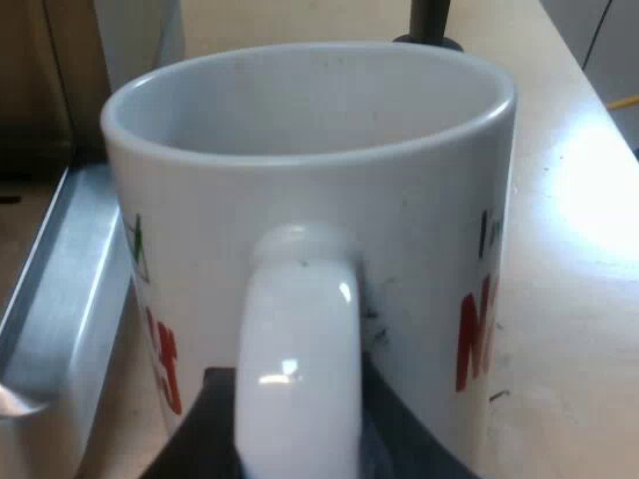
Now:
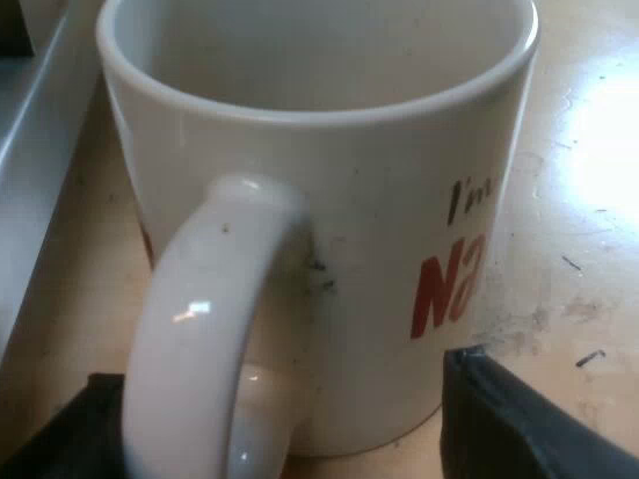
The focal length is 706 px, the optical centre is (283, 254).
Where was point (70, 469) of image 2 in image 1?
on the gripper
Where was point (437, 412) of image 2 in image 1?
hidden
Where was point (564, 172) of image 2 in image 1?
[505, 248]
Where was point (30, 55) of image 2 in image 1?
hidden
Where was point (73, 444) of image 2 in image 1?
on the gripper
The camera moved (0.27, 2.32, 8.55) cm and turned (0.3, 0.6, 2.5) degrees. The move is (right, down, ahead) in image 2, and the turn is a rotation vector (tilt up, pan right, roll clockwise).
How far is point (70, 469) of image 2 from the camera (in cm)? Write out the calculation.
In image 1: it moves with the camera, so can't triangulate
Estimated depth ≈ 8.9 cm
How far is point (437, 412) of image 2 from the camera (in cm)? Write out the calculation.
In image 1: hidden, so can't triangulate
Estimated depth ≈ 17.7 cm
